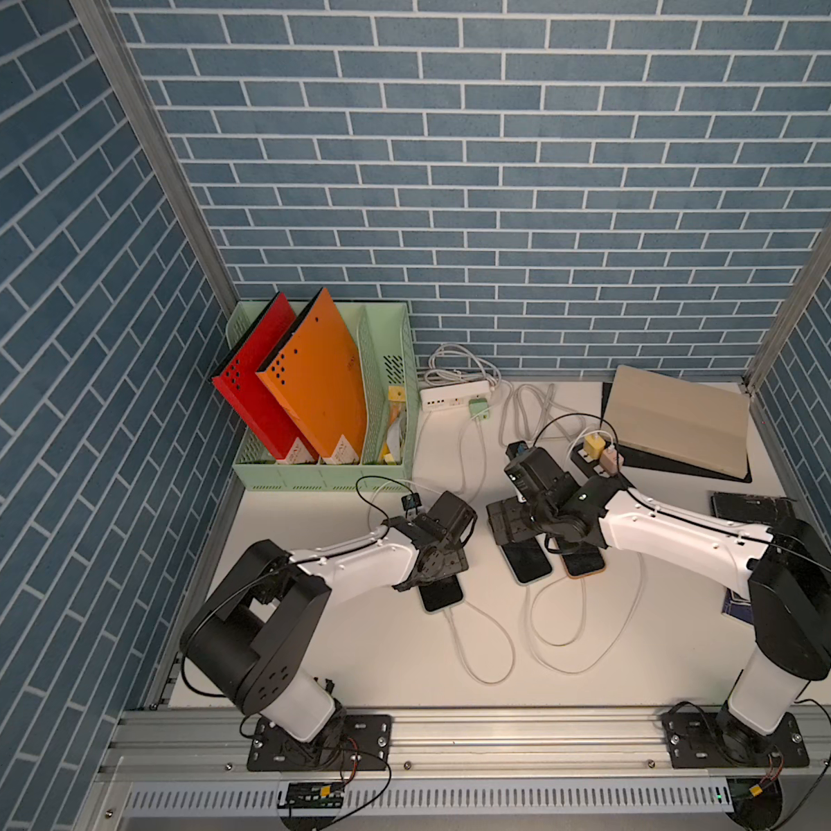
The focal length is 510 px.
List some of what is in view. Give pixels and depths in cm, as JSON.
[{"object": "middle phone green case", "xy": [525, 566], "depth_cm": 90.4}, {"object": "aluminium front rail", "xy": [444, 746], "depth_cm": 76.4}, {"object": "white power strip", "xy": [456, 399], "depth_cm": 115.7}, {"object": "coiled white power cord", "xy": [543, 413], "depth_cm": 114.3}, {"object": "green plastic file basket", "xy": [381, 337], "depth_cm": 105.2}, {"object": "yellow charger plug", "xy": [594, 444], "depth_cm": 102.4}]
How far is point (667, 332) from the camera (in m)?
1.168
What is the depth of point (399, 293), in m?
1.086
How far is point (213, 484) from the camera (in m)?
1.041
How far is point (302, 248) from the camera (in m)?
1.005
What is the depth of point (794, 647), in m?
0.468
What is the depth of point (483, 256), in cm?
101.5
